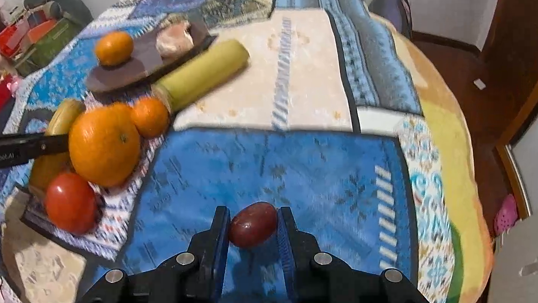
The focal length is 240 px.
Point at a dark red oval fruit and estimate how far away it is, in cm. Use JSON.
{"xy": [254, 224], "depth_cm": 11.0}
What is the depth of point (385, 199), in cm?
14.5
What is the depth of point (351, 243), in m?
0.14
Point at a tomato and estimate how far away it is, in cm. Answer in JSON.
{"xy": [71, 205], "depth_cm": 13.7}
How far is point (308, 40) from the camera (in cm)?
25.8
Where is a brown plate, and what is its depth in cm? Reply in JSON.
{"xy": [147, 65], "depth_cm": 28.0}
